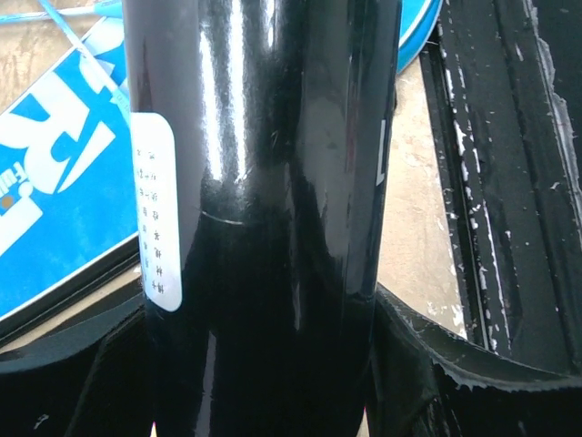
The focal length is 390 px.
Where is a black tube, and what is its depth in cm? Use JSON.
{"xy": [264, 75], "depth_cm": 6.8}
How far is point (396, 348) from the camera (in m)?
0.105
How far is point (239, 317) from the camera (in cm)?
8.0
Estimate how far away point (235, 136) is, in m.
0.070
